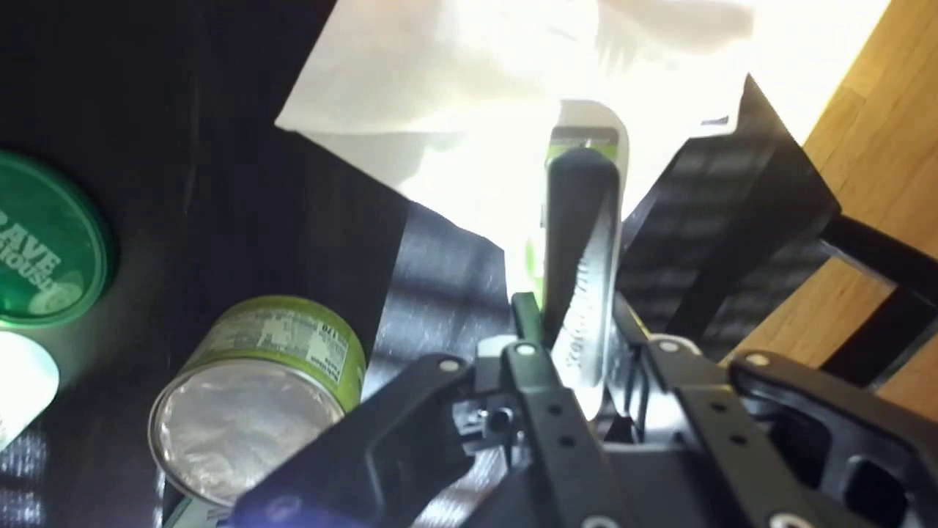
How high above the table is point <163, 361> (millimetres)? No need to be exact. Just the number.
0
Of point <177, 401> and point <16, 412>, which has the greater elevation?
point <177, 401>
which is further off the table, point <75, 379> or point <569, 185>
point <569, 185>
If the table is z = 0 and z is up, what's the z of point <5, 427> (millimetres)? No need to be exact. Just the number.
43
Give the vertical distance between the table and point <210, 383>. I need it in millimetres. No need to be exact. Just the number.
62
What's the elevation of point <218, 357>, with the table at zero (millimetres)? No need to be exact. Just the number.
58
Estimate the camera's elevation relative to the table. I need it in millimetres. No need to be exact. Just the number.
255
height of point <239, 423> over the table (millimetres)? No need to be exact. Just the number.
61
